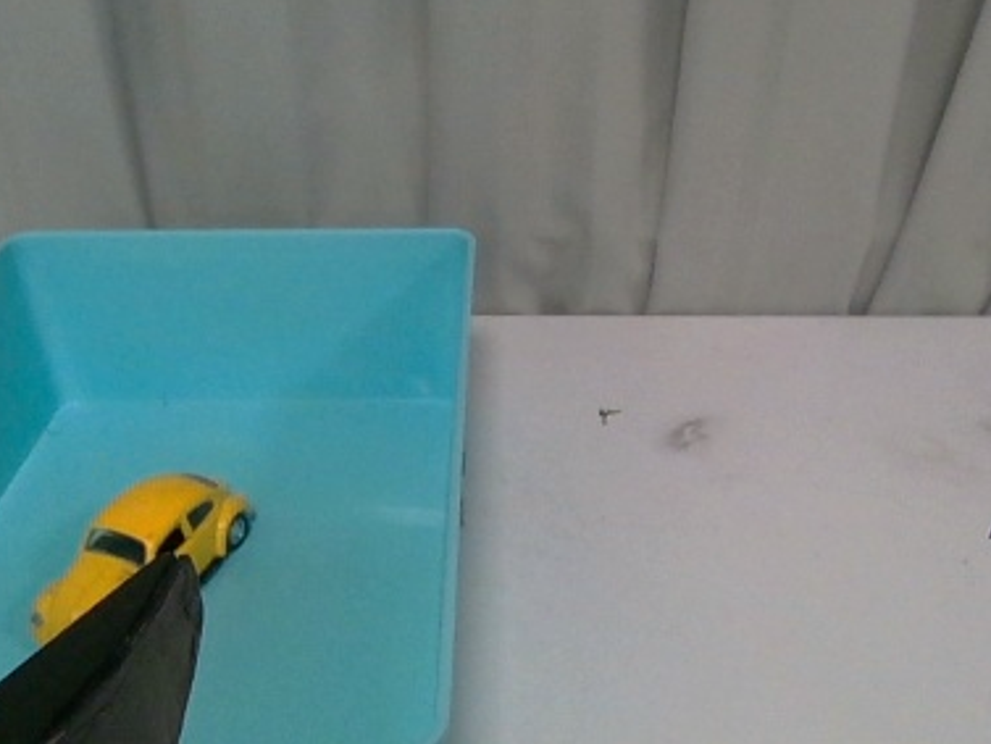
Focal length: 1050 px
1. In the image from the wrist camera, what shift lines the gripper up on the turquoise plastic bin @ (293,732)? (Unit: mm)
90 left and 250 down
